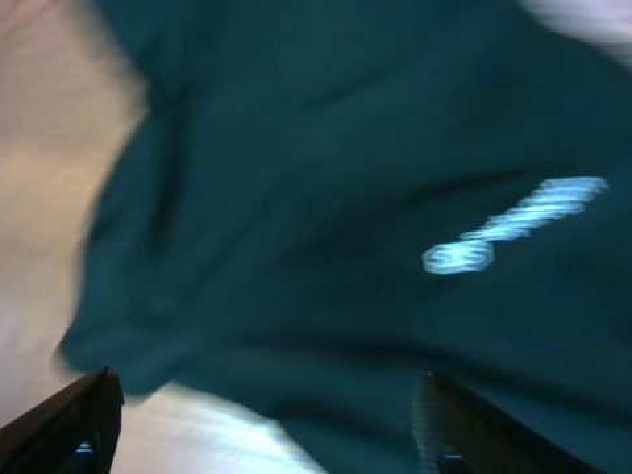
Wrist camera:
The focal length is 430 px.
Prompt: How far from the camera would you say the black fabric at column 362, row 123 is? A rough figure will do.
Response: 26 cm.

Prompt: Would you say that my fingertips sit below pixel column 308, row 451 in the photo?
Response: No.

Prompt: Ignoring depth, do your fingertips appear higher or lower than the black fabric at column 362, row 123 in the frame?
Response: Lower.

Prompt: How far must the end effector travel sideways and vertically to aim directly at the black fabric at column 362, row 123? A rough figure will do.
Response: 6 cm to the right and 3 cm up.

